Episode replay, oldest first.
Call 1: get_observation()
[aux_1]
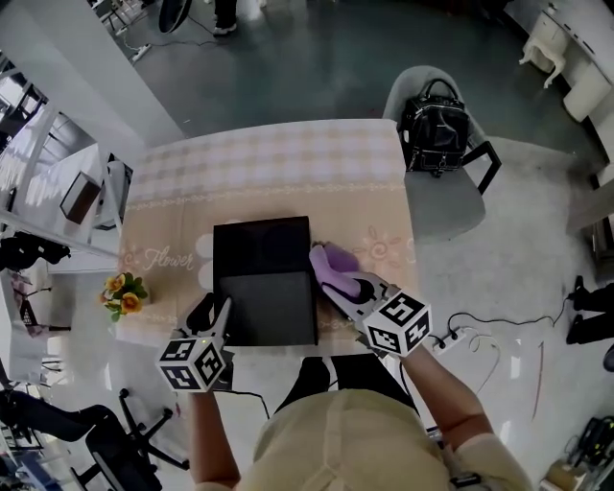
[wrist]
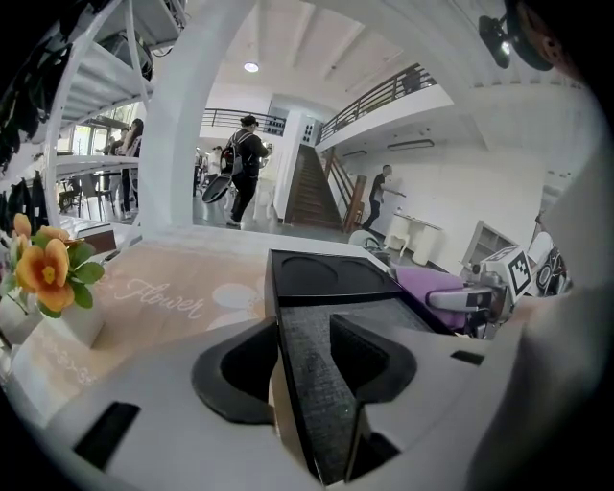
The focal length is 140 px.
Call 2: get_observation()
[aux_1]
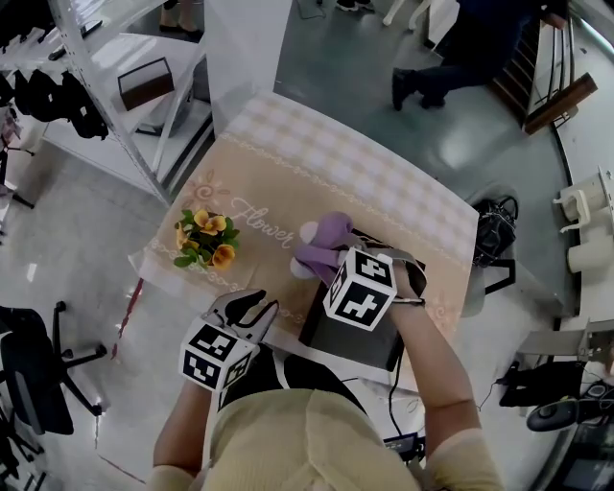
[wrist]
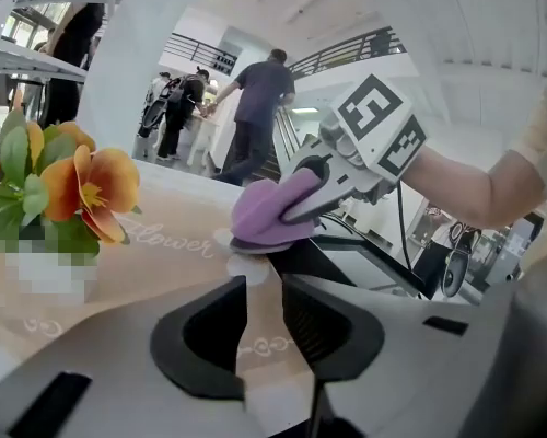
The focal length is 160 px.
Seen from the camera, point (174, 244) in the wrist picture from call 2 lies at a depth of 21 cm.
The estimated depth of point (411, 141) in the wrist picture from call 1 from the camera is 237 cm.
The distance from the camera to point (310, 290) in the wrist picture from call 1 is 15 cm.
